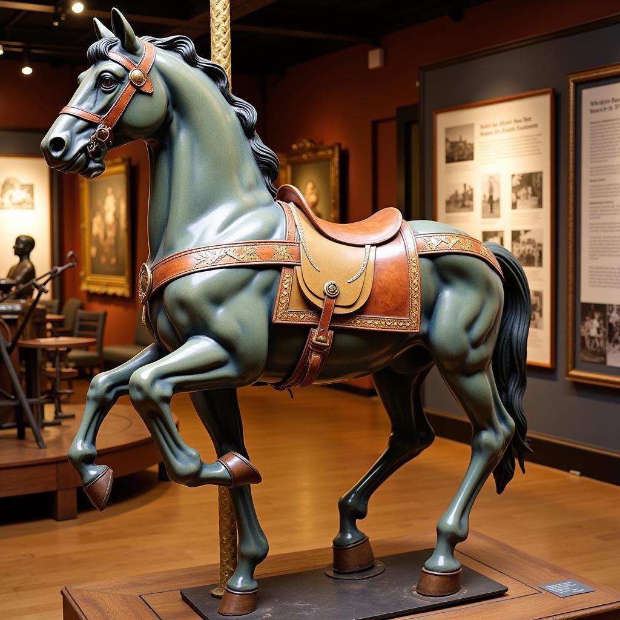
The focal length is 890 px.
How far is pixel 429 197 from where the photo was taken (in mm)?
7023

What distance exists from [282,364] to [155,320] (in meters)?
0.37

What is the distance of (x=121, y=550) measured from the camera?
4.35m

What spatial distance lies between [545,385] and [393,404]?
10.9 feet

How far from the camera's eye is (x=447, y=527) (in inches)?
106

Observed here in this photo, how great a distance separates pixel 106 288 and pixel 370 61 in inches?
194

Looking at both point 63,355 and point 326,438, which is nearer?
point 326,438

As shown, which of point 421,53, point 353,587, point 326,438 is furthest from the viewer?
point 421,53

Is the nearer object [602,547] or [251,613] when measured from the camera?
[251,613]

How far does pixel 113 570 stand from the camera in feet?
13.2

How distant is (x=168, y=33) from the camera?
375 inches

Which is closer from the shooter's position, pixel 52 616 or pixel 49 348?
pixel 52 616

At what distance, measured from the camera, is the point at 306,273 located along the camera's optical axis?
2.43 meters

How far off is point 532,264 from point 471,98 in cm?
136

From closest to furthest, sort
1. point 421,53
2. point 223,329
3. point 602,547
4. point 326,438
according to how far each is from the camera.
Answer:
1. point 223,329
2. point 602,547
3. point 326,438
4. point 421,53

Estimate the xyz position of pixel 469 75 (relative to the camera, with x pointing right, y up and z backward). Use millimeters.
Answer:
(1174, 1727, -6547)

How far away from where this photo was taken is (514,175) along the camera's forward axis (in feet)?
20.4

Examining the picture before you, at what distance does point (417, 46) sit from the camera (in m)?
8.32

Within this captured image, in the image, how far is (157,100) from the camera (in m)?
2.34

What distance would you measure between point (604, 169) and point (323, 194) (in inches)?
179

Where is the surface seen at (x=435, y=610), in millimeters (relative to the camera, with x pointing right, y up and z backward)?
(365, -875, -2594)

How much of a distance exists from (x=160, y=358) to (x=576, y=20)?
4.93 meters

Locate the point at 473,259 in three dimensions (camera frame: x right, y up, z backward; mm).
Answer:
(495, 153, -2699)
